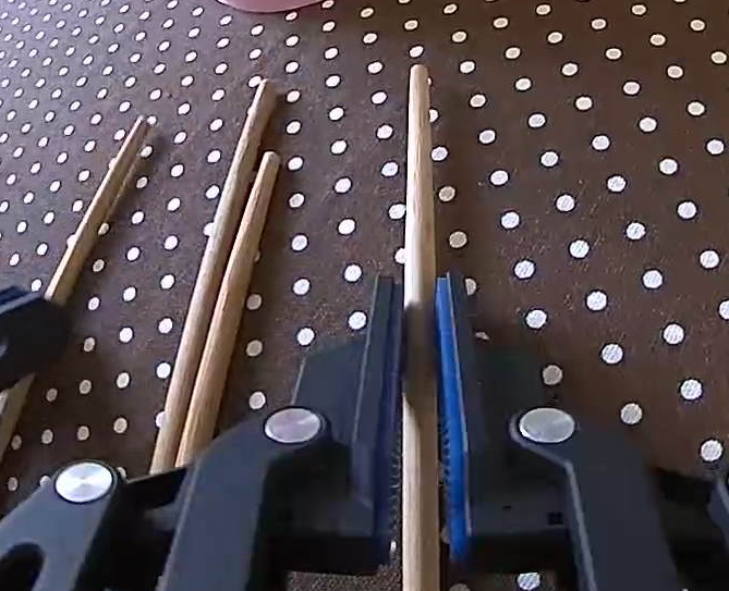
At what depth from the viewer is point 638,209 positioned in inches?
5.20

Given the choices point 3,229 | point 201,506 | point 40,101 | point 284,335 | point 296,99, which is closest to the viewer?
point 201,506

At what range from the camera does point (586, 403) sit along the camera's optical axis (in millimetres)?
120

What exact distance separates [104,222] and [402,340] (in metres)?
0.11

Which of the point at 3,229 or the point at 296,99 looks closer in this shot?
the point at 296,99

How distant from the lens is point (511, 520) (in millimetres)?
75

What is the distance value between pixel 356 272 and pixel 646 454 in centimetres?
7.3

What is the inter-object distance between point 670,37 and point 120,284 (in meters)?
0.16

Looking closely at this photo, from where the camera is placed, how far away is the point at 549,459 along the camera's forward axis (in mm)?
79

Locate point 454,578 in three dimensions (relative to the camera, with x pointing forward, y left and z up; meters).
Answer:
(0.115, -0.015, -0.053)

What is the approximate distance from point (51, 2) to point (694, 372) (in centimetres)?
29.1

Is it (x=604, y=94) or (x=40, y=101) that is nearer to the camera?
(x=604, y=94)

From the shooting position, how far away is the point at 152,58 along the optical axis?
0.21 m

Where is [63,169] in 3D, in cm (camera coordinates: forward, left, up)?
(20.1, 9.8, 3.6)

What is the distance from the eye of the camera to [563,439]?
8.2cm

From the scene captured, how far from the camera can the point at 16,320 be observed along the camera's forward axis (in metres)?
0.14

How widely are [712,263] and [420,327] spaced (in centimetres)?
5.9

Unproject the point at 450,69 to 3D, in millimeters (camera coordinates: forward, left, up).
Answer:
(166, -22, 58)

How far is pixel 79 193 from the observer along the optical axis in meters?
0.19

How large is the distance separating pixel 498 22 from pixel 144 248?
11.4 cm

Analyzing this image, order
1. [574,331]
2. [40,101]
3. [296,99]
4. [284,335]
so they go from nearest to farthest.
[574,331], [284,335], [296,99], [40,101]

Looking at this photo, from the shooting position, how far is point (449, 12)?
17.5 cm

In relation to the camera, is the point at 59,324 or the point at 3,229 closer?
the point at 59,324
